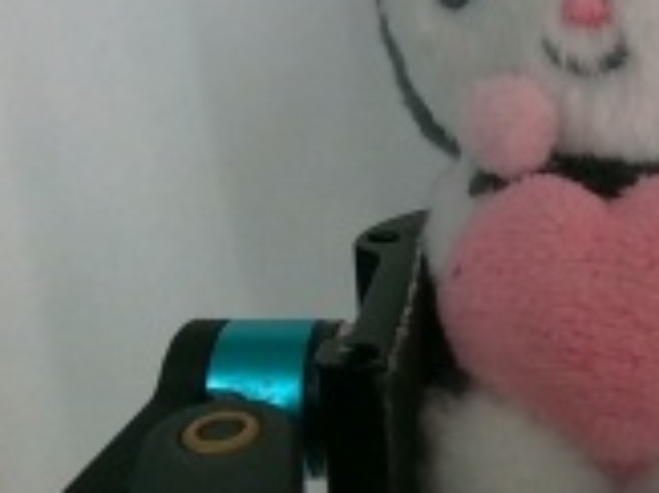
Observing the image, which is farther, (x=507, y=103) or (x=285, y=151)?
(x=285, y=151)

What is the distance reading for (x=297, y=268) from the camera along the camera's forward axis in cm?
13.4

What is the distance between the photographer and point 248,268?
0.14 m

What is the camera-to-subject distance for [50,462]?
5.54 inches

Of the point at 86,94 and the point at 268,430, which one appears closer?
the point at 268,430

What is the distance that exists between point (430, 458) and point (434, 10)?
1.64 inches

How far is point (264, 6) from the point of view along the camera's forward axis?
14.0 centimetres

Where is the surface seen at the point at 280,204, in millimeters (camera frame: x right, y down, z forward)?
(-7, -6, 136)

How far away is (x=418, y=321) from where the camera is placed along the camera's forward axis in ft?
0.27

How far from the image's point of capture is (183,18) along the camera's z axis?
0.472ft

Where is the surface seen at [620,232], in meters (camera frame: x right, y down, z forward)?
(0.025, -0.001, 0.072)

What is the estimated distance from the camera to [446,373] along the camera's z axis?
8.4 cm

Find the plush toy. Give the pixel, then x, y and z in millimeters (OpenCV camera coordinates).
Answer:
[648, 167], at (29, -7, 76)

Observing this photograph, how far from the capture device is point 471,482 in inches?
3.11

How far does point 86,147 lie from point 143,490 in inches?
3.50

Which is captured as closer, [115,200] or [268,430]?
[268,430]
